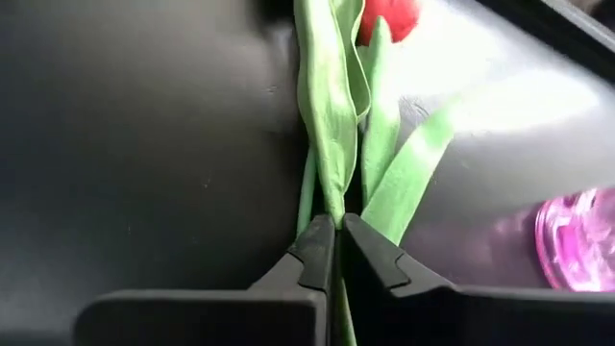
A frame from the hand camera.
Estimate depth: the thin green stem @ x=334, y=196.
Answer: about 4.1 inches
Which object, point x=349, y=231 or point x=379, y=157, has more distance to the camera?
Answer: point x=379, y=157
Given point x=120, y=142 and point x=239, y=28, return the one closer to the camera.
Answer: point x=120, y=142
